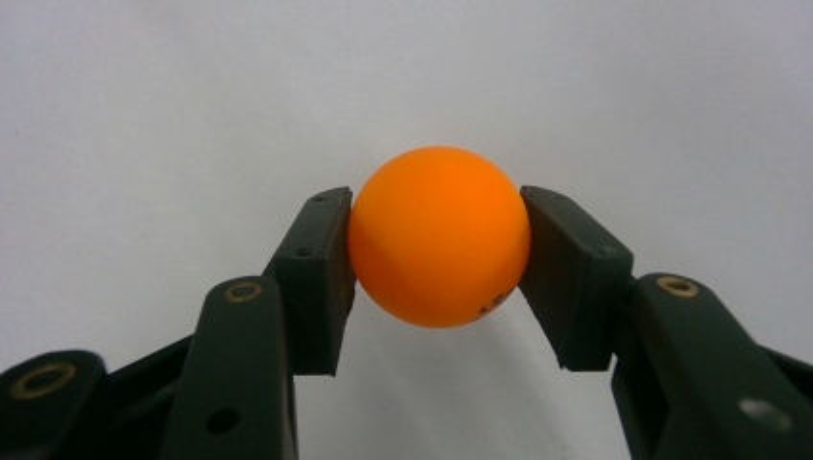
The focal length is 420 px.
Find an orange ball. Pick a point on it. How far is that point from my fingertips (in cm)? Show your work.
Where the fingertips would meet: at (438, 254), depth ≈ 11.2 cm
Orange ball: at (438, 230), depth ≈ 8.7 cm
Forward = object depth − fingertip depth = 8.7 − 11.2 = -2.5 cm
Right of the fingertips ≈ -0.2 cm
Down from the fingertips ≈ -0.6 cm
Total distance = √(forward² + right² + down²) = √((-2.5)² + (-0.2)² + (-0.6)²) = 2.6 cm
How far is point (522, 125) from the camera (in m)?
0.169
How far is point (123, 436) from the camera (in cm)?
6.1
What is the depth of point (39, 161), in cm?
18.8
